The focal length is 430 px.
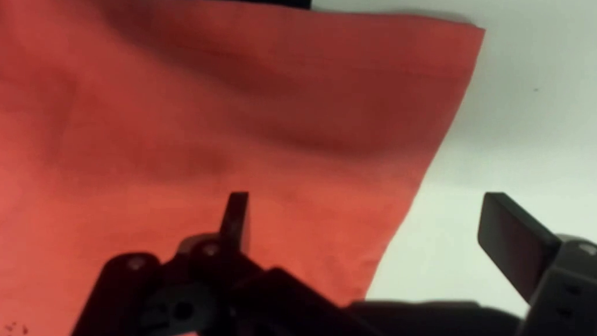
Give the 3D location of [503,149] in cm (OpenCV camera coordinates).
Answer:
(8.7, -0.8, 18.5)

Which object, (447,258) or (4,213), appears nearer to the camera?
(4,213)

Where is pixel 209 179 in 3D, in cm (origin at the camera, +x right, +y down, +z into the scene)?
(-3.8, 0.5, 17.9)

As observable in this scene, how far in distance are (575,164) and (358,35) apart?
0.361ft

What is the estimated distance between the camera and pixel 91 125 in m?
0.160

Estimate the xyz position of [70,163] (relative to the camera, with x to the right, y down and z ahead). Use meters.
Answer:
(-0.088, -0.002, 0.160)

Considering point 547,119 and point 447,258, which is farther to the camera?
point 447,258

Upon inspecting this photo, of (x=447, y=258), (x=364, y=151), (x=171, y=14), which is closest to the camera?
(x=171, y=14)

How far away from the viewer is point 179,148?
170 mm

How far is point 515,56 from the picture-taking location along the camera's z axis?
0.170 m

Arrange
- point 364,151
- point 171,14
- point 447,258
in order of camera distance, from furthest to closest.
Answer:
point 447,258, point 364,151, point 171,14

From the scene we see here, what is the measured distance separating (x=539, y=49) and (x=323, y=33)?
0.276ft

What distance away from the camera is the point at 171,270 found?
11.4cm

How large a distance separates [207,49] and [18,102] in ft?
0.233

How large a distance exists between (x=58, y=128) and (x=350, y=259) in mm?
134

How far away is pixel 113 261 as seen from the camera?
0.352 feet

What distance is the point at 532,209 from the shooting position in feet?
0.646

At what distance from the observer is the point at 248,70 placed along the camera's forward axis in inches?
6.65

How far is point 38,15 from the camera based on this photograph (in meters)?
0.140

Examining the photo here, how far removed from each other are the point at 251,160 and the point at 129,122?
5.0cm

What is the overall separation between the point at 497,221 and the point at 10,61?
0.585 feet

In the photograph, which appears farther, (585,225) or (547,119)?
(585,225)

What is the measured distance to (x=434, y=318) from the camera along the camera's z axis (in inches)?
3.73
